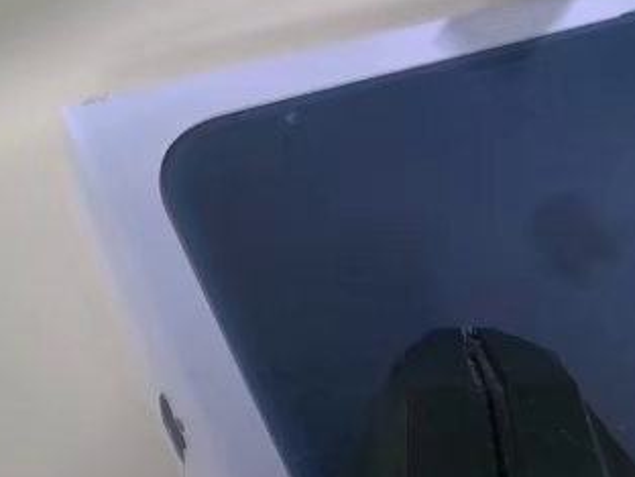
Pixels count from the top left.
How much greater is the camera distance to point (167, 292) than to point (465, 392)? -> About 27 mm.
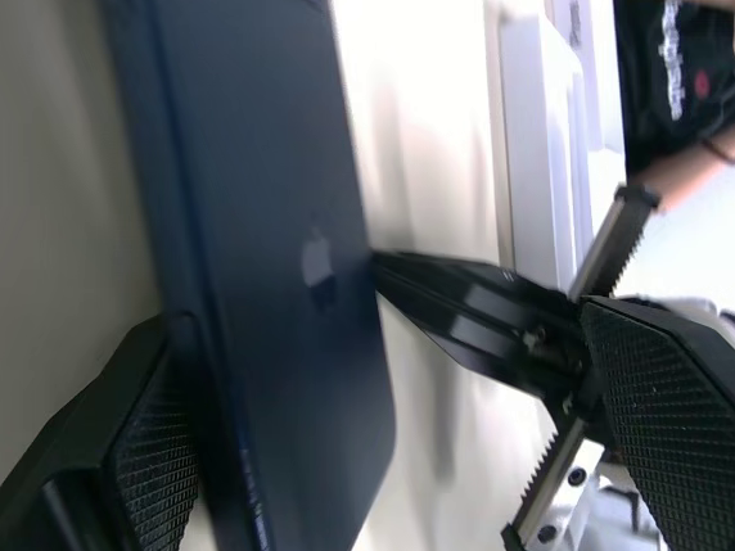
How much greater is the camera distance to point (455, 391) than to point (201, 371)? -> About 123 mm.
